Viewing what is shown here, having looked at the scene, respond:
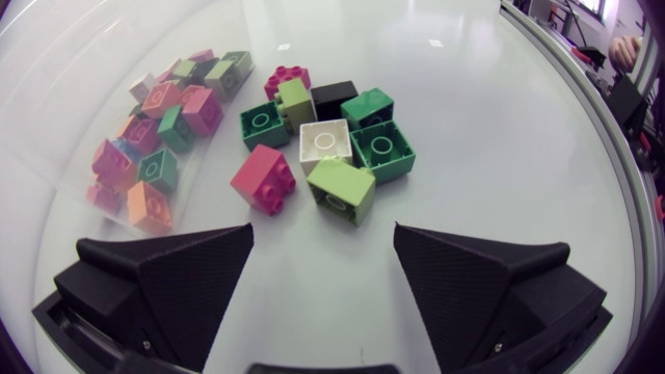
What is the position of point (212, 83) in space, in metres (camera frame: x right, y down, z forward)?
(-0.096, -0.075, 0.180)

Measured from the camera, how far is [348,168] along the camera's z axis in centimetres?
12.3

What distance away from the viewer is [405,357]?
90 mm

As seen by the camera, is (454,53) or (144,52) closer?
(144,52)

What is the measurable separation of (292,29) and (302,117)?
0.224 meters

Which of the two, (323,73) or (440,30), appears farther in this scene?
(440,30)

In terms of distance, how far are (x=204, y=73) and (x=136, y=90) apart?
74 mm

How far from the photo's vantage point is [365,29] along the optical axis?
0.277 metres

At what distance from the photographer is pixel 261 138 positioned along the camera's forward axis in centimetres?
16.4

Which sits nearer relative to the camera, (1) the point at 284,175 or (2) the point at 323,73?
(1) the point at 284,175

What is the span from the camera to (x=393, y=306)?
0.108m

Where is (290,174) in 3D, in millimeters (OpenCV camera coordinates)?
(-20, 3, 147)

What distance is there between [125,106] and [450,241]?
16.3cm

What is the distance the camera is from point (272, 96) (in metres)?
0.203

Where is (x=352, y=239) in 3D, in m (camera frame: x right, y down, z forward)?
(0.018, 0.041, 0.133)

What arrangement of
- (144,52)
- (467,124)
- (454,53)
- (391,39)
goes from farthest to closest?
1. (391,39)
2. (454,53)
3. (467,124)
4. (144,52)

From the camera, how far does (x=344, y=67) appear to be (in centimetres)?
22.8

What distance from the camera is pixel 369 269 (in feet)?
0.400

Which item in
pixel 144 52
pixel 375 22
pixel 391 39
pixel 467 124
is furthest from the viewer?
pixel 375 22

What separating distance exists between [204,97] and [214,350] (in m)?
0.189

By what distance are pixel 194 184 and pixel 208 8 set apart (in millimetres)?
148

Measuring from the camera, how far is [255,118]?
0.562 ft

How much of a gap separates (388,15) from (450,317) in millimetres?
388
